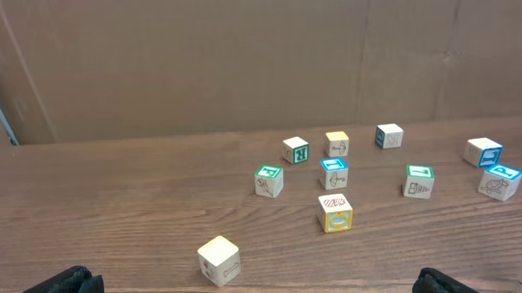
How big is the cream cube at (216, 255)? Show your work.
True span ≈ 4.1 cm
Endpoints: (208, 242), (231, 277)
Span in pixels = √((231 - 208)² + (277 - 242)²) = 42 px
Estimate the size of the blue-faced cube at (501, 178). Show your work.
True span ≈ 4.1 cm
Endpoints: (494, 198), (506, 166)
Span in pixels = √((506 - 494)² + (198 - 166)²) = 34 px
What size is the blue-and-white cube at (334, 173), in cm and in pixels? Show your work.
True span ≈ 4.1 cm
Endpoints: (334, 158), (334, 188)
Span in pixels = 188 - 158 = 30 px
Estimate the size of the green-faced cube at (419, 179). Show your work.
True span ≈ 4.0 cm
Endpoints: (417, 198), (421, 166)
Span in pixels = √((421 - 417)² + (198 - 166)²) = 32 px
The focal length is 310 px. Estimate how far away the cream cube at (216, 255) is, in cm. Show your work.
Distance from the camera = focal length × true span / span in pixels = 310 × 4.1 / 42 = 30.3 cm
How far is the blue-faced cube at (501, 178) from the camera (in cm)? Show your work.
Distance from the camera = focal length × true span / span in pixels = 310 × 4.1 / 34 = 37.4 cm
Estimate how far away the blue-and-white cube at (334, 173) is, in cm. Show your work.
Distance from the camera = focal length × true span / span in pixels = 310 × 4.1 / 30 = 42.4 cm
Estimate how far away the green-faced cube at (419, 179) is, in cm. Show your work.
Distance from the camera = focal length × true span / span in pixels = 310 × 4.0 / 32 = 38.8 cm
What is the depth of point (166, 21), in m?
0.551
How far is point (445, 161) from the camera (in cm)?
46.7
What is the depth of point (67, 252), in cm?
36.0
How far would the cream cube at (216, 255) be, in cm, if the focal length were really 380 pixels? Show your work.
Distance from the camera = focal length × true span / span in pixels = 380 × 4.1 / 42 = 37.1 cm
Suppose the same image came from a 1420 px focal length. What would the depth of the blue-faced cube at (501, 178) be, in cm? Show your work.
Distance from the camera = focal length × true span / span in pixels = 1420 × 4.1 / 34 = 171.2 cm
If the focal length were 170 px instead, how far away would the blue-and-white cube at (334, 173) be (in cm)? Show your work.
Distance from the camera = focal length × true span / span in pixels = 170 × 4.1 / 30 = 23.2 cm
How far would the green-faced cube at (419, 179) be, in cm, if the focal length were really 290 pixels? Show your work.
Distance from the camera = focal length × true span / span in pixels = 290 × 4.0 / 32 = 36.2 cm
